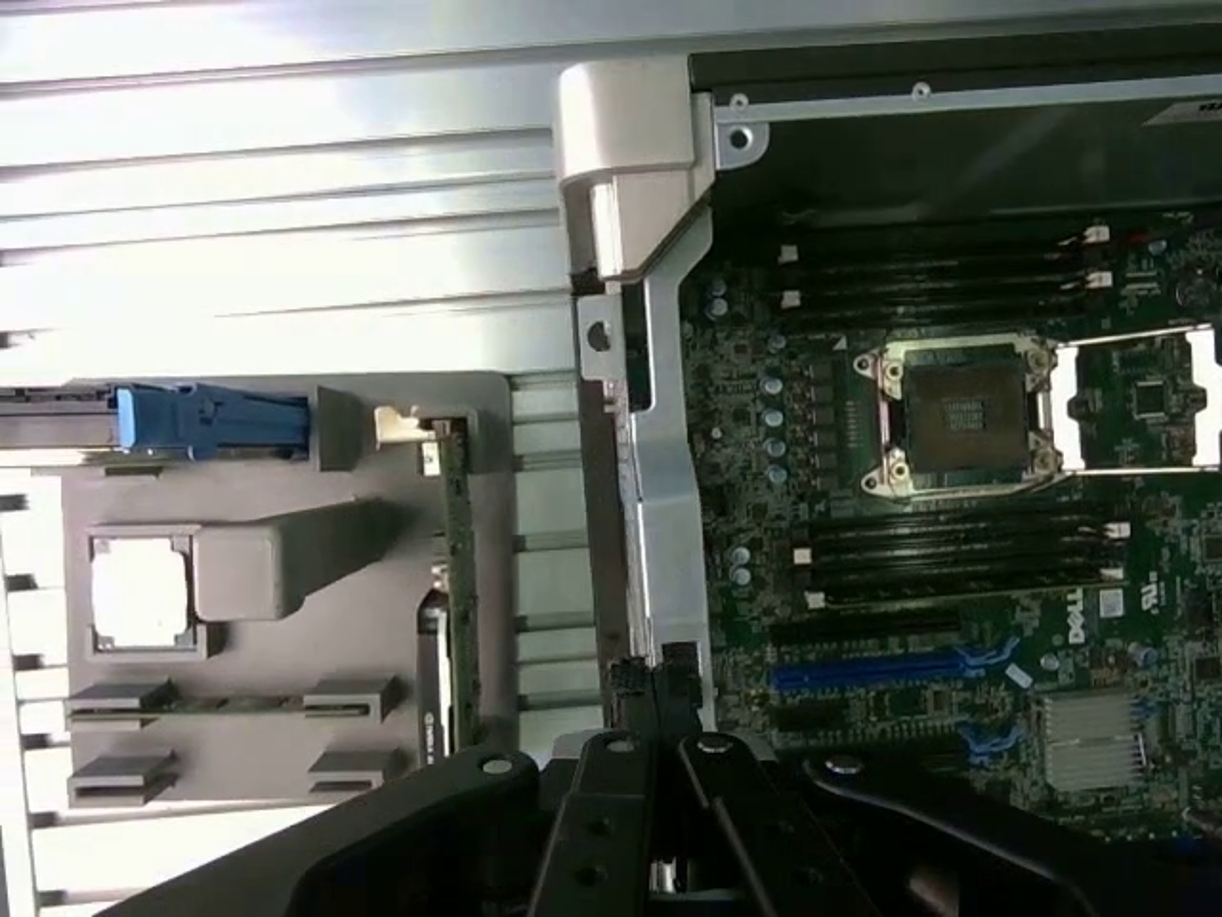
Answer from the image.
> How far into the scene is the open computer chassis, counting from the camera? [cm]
35.2 cm.
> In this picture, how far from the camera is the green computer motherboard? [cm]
35.4 cm.
